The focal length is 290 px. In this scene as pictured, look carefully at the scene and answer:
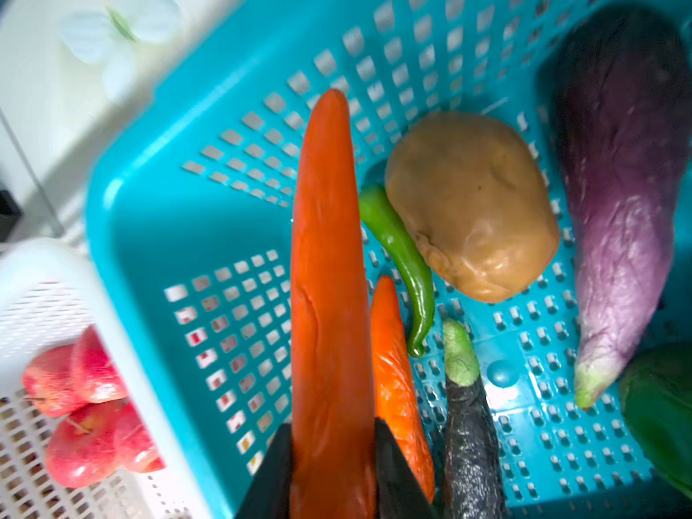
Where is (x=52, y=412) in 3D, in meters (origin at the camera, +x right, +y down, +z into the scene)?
(-0.249, 0.121, 0.228)

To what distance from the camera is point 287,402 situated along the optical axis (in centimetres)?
16.1

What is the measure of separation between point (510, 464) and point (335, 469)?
0.186 m

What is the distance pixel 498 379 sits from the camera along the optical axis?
7.18 inches

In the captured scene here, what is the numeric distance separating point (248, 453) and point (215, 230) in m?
0.104

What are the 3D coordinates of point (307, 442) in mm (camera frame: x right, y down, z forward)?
(-9, 38, 63)

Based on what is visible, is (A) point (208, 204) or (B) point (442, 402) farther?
(B) point (442, 402)

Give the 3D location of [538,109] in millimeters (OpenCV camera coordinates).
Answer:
(97, -71, 158)

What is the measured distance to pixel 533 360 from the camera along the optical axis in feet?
0.582

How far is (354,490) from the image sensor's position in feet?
0.209

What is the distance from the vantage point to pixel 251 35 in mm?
84

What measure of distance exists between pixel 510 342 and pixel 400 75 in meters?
0.148

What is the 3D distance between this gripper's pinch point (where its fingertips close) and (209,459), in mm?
64

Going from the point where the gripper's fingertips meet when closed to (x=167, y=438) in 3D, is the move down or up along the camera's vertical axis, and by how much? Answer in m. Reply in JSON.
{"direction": "down", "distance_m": 0.019}

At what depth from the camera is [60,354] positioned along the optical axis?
23.8 centimetres

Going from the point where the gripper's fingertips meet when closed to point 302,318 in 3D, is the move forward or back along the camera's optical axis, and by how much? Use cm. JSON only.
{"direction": "back", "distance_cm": 2.2}

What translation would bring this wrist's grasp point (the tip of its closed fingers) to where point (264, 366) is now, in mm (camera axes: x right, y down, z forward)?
(-38, 1, 63)

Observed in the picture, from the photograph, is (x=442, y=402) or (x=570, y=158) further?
(x=442, y=402)

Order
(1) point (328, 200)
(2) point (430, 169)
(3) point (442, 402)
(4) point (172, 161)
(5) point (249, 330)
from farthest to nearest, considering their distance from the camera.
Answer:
(3) point (442, 402) → (5) point (249, 330) → (2) point (430, 169) → (4) point (172, 161) → (1) point (328, 200)

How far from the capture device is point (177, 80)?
0.301ft

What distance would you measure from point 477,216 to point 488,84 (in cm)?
6.8

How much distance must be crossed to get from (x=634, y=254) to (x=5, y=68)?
463 mm

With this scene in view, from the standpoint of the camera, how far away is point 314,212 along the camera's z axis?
7.5 centimetres

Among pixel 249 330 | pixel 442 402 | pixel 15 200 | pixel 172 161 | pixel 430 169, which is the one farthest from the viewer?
pixel 15 200

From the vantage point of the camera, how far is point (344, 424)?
0.209 feet

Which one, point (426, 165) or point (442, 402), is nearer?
point (426, 165)

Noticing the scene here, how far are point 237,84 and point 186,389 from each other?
0.112m
